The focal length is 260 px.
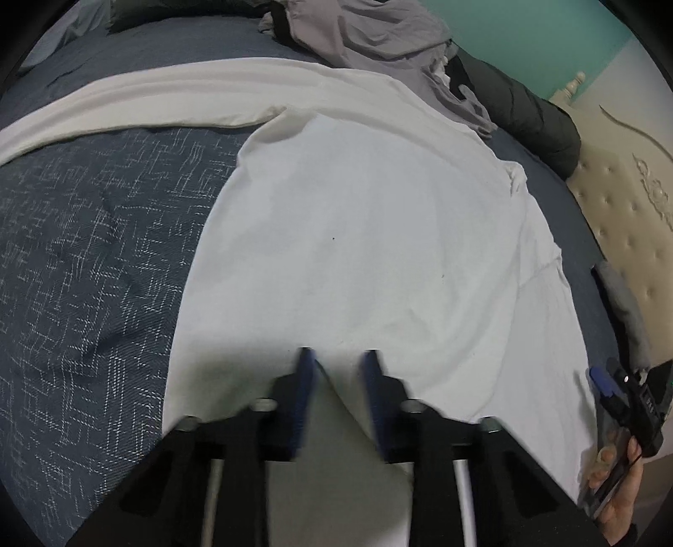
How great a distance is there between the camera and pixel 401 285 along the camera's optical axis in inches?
5.72

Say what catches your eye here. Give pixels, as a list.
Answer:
- cream tufted headboard (623, 202)
- dark quilted roll (530, 118)

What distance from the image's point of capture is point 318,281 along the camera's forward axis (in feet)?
0.416

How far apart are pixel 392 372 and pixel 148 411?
0.115 m

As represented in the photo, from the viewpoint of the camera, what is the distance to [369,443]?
0.103 meters

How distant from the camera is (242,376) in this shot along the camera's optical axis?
98mm

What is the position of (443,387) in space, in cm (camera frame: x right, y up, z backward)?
(6.0, -5.7, -12.8)

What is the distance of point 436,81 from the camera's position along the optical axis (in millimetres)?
371

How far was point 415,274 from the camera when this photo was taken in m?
0.153

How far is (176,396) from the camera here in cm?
8.4

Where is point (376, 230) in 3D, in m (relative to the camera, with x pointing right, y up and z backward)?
(0.024, 0.034, -0.155)

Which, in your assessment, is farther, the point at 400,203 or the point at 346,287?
the point at 400,203

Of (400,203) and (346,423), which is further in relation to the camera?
(400,203)

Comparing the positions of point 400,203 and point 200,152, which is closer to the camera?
point 200,152

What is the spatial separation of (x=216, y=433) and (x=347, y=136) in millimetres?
213

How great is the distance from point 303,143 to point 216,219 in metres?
0.089

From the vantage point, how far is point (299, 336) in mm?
113

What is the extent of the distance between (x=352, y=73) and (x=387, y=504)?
1.398 ft
